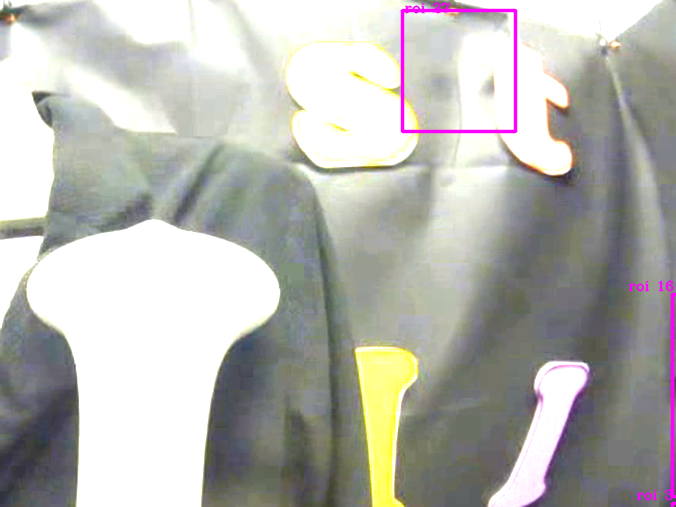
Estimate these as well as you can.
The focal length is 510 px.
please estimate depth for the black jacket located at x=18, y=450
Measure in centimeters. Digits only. 18.1
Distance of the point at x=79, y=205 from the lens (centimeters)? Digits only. 22.0
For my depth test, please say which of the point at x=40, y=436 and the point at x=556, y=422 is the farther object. point at x=556, y=422
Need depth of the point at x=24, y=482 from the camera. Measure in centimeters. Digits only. 18.1
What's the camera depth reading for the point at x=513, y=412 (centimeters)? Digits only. 73.4
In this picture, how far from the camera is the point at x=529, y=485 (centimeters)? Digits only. 73.2
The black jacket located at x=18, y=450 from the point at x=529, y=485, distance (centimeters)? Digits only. 80.4
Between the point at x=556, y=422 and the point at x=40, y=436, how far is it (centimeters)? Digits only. 79.2
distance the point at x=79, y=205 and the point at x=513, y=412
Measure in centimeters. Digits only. 72.1
